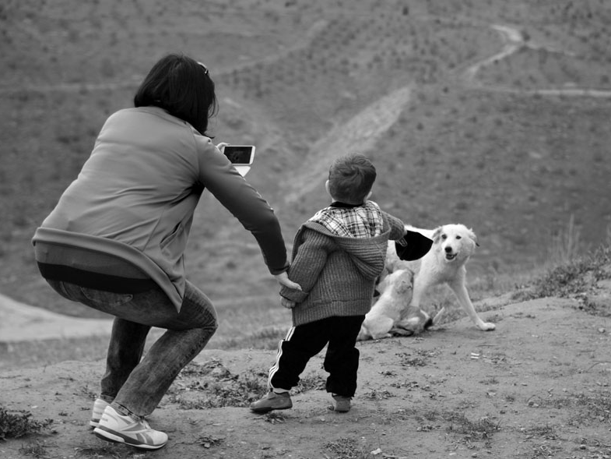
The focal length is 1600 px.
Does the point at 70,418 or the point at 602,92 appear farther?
the point at 602,92

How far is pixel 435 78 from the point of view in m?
62.2

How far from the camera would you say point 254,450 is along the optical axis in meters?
9.48

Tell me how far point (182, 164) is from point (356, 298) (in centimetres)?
221

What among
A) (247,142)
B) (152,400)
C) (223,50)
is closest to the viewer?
(152,400)

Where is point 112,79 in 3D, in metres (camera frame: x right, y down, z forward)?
(-7.37, -5.74, 61.04)

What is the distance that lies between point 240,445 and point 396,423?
1.28 meters

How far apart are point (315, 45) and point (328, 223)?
6018 cm

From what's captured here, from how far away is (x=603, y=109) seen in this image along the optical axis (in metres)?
57.9

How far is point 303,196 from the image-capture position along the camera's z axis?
167ft

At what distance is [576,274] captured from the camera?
19512 millimetres

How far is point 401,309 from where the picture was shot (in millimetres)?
15554

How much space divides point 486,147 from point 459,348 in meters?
39.5

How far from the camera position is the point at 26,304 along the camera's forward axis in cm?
4345

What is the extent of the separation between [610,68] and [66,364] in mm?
53208

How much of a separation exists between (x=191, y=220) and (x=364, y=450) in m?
1.79

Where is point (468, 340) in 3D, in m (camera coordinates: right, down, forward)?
(1.52, 1.03, 14.89)

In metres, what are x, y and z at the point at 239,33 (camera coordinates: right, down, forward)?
(-2.87, -8.52, 69.38)

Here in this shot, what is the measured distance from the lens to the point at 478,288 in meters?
23.7

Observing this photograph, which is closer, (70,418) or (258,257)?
(70,418)

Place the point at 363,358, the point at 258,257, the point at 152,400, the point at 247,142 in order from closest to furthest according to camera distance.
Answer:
the point at 152,400
the point at 363,358
the point at 258,257
the point at 247,142

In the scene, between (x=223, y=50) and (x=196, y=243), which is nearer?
(x=196, y=243)

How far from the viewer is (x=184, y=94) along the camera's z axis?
873 cm
